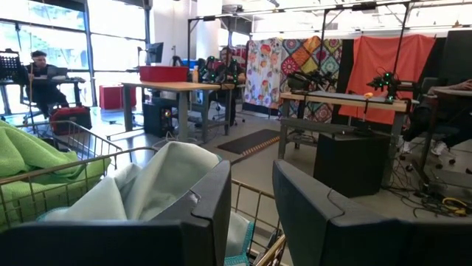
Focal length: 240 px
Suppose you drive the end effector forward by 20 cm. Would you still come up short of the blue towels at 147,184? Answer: No.
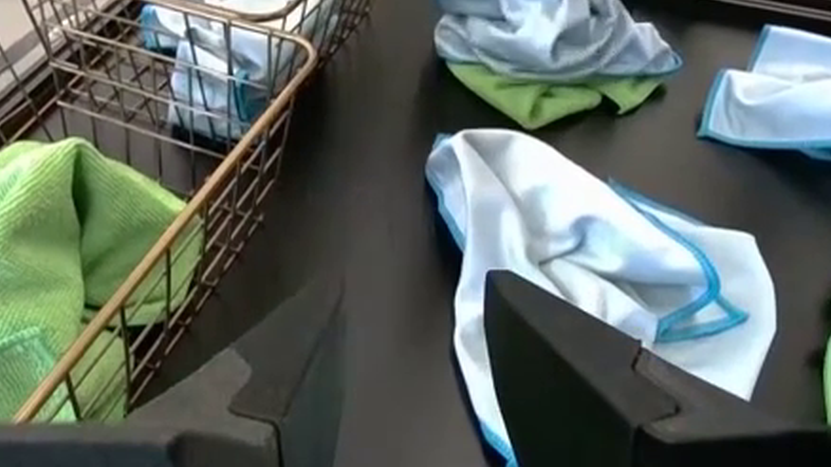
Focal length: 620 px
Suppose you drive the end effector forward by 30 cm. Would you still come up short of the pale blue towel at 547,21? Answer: Yes.
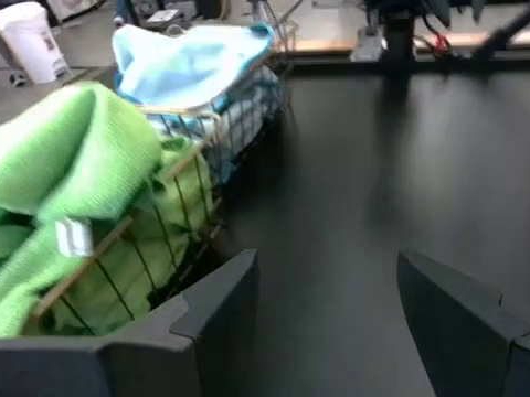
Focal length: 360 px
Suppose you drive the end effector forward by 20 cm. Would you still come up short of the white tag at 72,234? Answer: No.
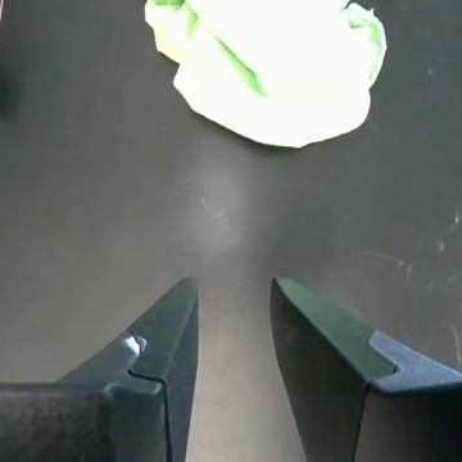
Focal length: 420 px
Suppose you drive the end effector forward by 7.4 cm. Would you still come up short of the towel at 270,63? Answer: Yes.
